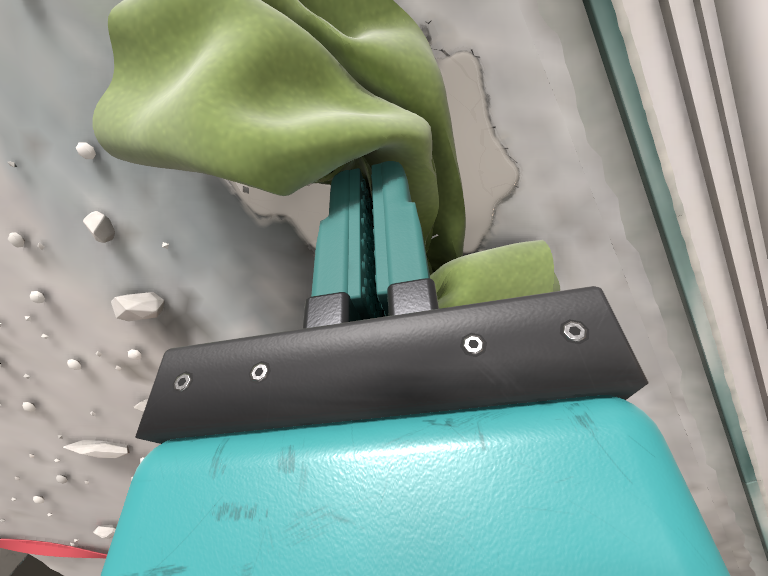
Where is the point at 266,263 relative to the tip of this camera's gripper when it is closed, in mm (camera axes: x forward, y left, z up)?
(24, 51, -20)

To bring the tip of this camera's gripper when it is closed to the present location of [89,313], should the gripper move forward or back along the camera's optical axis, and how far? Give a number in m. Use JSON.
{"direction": "forward", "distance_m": 0.035}

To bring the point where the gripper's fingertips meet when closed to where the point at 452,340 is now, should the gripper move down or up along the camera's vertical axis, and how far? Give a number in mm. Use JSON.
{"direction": "down", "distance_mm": 41}

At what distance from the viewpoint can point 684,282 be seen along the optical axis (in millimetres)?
144

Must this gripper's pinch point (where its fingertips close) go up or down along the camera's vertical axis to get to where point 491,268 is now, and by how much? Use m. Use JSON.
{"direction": "down", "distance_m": 0.023}

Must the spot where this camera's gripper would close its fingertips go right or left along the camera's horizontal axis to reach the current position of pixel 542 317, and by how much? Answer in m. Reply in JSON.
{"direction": "right", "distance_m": 0.032}

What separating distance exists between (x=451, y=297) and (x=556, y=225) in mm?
60

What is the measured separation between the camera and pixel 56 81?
12.4 cm

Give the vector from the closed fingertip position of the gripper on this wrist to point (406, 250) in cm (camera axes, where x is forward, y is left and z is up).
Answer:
(-4.1, -0.8, -2.1)

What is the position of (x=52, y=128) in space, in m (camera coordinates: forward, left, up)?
(0.131, 0.129, 0.062)

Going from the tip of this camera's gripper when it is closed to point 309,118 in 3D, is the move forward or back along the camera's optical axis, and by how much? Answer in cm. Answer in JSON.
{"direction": "back", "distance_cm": 3.3}

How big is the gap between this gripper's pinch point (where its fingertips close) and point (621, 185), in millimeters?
99

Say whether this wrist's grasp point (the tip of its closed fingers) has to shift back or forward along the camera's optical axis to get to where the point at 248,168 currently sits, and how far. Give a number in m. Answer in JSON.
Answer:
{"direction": "back", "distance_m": 0.040}

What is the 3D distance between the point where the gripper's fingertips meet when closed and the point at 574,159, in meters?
0.080

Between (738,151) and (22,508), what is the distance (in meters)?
0.425

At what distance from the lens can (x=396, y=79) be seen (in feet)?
0.354

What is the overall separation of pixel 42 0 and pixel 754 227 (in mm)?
269

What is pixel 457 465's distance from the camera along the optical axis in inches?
2.05

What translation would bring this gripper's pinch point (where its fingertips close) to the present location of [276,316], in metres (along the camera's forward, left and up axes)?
(0.035, 0.050, -0.044)

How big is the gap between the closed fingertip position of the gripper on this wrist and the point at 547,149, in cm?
7.0
